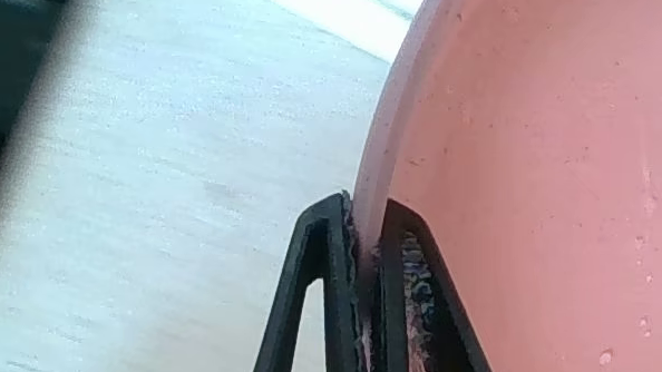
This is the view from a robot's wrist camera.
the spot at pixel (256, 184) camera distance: 465 millimeters
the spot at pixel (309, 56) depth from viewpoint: 504 millimeters
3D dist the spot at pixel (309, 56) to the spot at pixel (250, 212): 119 millimeters
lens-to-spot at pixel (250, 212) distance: 458 millimeters
